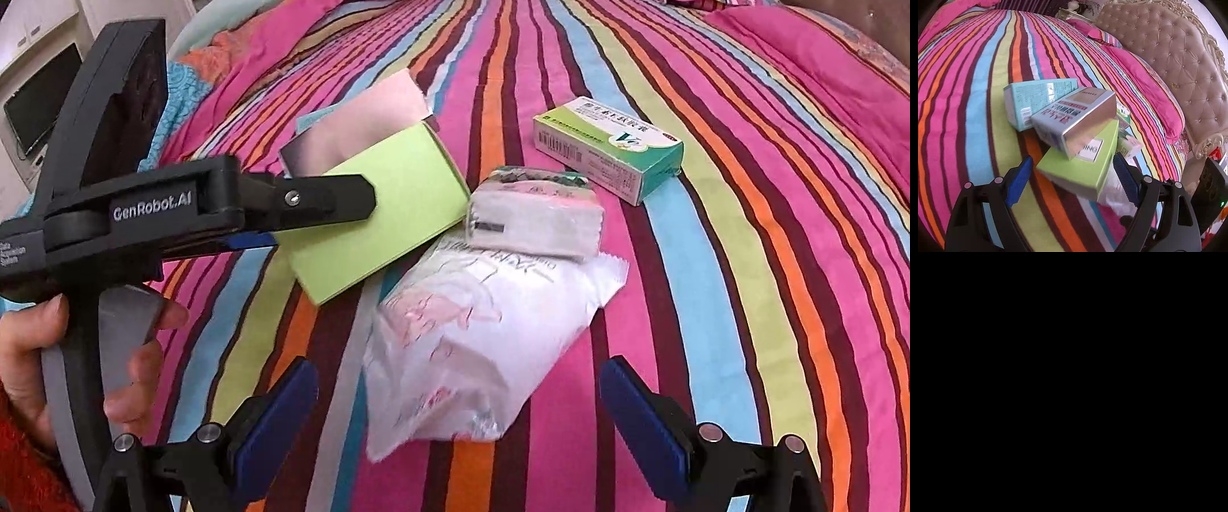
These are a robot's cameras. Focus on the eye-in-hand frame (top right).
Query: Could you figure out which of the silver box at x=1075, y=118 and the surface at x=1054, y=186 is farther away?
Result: surface at x=1054, y=186
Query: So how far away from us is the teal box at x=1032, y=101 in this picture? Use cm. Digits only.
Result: 10.6
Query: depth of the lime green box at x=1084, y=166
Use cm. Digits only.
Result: 8.9
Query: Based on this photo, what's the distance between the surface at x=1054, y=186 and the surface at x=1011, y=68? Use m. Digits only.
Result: 0.208
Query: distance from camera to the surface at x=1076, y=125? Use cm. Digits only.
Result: 8.6
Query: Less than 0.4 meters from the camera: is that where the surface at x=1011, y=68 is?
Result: Yes.
